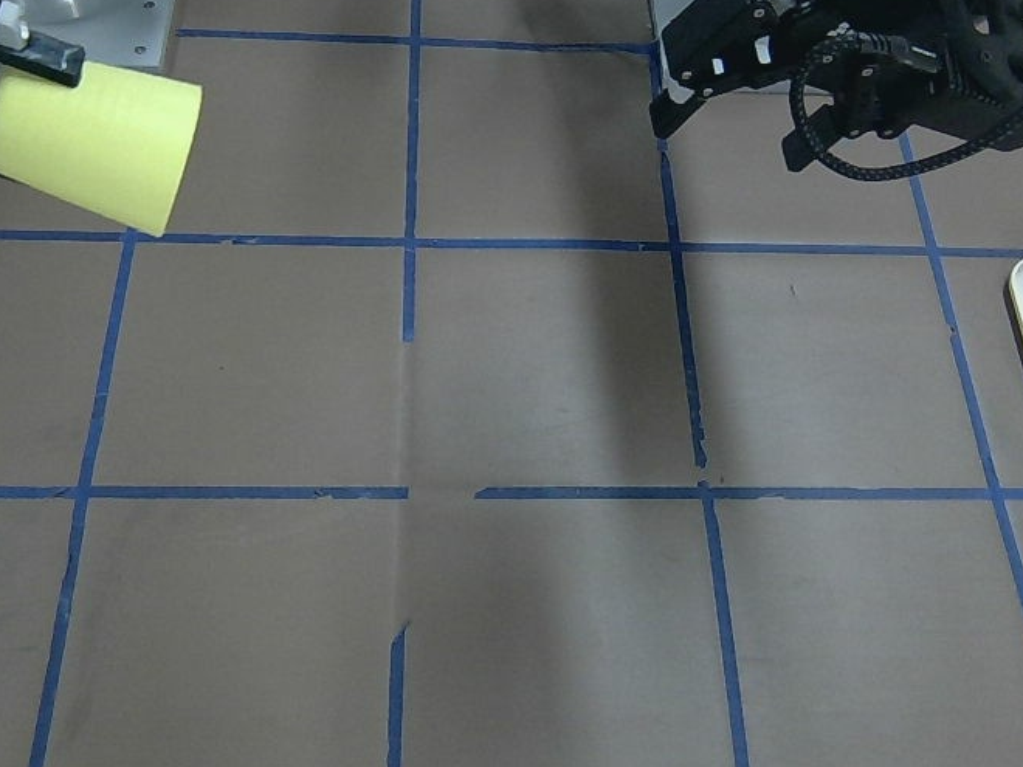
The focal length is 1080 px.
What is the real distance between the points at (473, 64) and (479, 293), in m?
0.271
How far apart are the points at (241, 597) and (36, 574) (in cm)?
15.3
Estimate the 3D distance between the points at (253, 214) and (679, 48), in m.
0.561
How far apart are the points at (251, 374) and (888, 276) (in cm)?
57.2
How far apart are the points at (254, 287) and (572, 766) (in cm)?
47.0
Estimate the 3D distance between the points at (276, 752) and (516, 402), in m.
0.325
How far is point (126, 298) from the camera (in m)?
0.932
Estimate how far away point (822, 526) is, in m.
0.854
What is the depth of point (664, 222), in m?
0.993
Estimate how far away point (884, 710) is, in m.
0.787
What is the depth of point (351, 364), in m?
0.906
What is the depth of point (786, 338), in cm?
93.9
